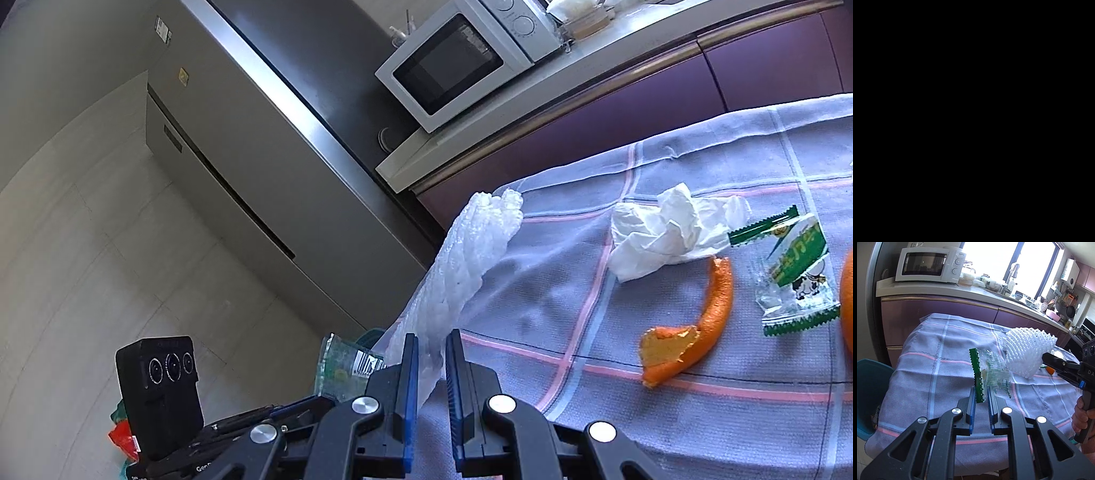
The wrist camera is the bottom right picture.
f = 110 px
**Depth to the spot at (1061, 346), please.**
Its depth is about 1375mm.

**i need the depth for the spot at (928, 357)**
Its depth is about 218mm.

**Guess how far the wrapper at (990, 370) is from the lens.**
125mm.

**how far away is the spot at (1061, 346) from the wrapper at (990, 370)**
Around 1826mm, point to point.

**camera distance: the spot at (1006, 415) less than the spot at (953, 267)?**
Yes.

**Distance of the spot at (947, 285) from the lens?**
Its depth is about 545mm.

